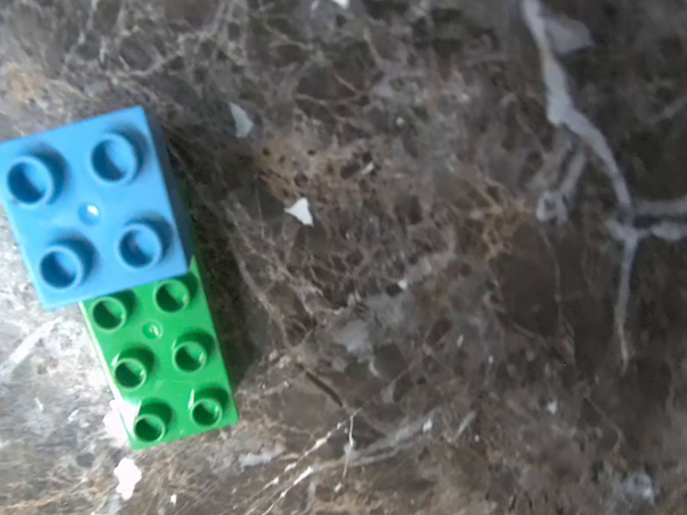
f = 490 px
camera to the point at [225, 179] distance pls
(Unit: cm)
I'd say 13.5 cm.
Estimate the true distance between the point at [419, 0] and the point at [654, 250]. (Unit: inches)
Just about 4.2 in.
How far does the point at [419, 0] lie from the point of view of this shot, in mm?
About 137 mm.
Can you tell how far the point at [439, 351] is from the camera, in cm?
It's roughly 16.5 cm from the lens.
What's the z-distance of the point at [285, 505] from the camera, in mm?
Around 166 mm.
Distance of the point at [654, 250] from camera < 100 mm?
No.
